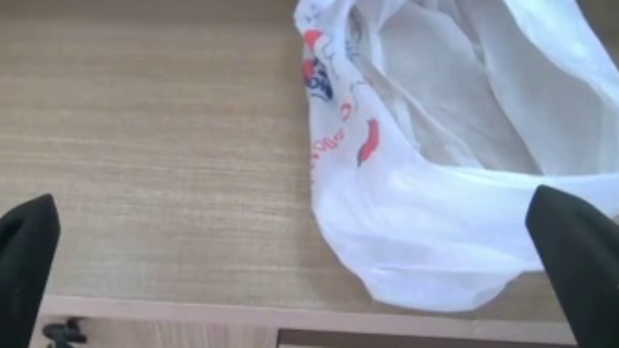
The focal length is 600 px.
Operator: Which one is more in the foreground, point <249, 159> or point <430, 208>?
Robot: In the depth comparison of point <249, 159> and point <430, 208>, the closer one is point <430, 208>.
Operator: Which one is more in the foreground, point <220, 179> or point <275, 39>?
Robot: In the depth comparison of point <220, 179> and point <275, 39>, the closer one is point <220, 179>.
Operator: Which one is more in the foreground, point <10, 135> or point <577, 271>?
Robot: In the depth comparison of point <10, 135> and point <577, 271>, the closer one is point <577, 271>.
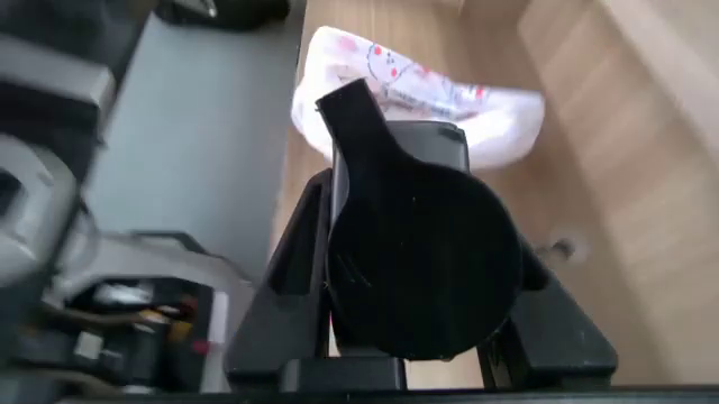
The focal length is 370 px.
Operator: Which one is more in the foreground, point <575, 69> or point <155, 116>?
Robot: In the depth comparison of point <575, 69> and point <155, 116>, the closer one is point <575, 69>.
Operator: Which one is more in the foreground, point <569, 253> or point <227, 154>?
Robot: In the depth comparison of point <569, 253> and point <227, 154>, the closer one is point <569, 253>.
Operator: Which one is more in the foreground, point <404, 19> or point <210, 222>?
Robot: In the depth comparison of point <404, 19> and point <210, 222>, the closer one is point <404, 19>.
